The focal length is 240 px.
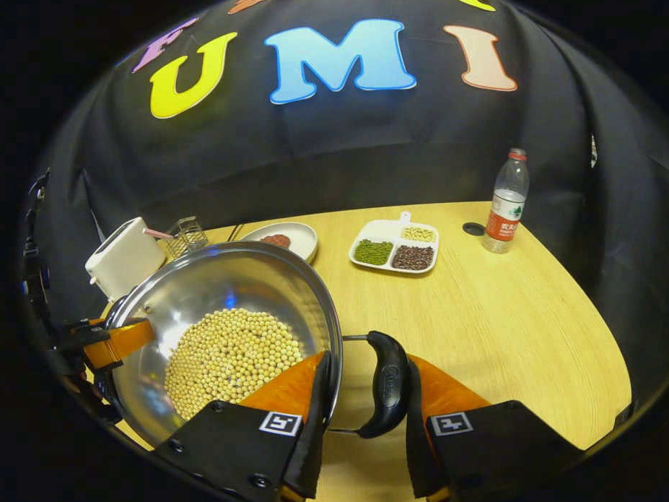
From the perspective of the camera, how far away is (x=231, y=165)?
0.566m

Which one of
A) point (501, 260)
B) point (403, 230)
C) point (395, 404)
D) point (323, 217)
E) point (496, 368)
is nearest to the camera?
point (395, 404)

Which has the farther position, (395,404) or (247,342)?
(247,342)

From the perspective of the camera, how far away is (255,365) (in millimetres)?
184

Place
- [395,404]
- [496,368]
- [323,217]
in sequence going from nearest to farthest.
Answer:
[395,404], [496,368], [323,217]

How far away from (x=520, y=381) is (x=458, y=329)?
0.125 meters

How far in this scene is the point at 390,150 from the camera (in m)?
0.515

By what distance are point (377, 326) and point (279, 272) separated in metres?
0.169

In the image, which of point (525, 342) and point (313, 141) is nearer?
point (525, 342)

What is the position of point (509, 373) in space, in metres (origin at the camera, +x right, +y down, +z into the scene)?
(0.205, 0.169, 0.180)

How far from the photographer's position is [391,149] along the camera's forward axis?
20.18 inches

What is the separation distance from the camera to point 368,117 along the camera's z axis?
468mm

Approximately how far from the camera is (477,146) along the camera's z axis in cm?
46.8

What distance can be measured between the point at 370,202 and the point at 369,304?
0.364 m

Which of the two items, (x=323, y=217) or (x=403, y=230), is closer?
(x=403, y=230)

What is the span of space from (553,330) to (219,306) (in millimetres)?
457

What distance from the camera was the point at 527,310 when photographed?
0.247 meters

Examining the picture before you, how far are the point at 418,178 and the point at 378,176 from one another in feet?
0.353

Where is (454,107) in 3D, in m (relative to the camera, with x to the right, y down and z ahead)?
(0.281, -0.414, 0.417)

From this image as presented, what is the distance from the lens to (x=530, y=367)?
0.174 m

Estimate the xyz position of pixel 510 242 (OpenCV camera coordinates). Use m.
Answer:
(0.332, -0.022, 0.348)

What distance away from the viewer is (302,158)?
0.548 meters

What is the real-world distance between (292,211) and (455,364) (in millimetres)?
572
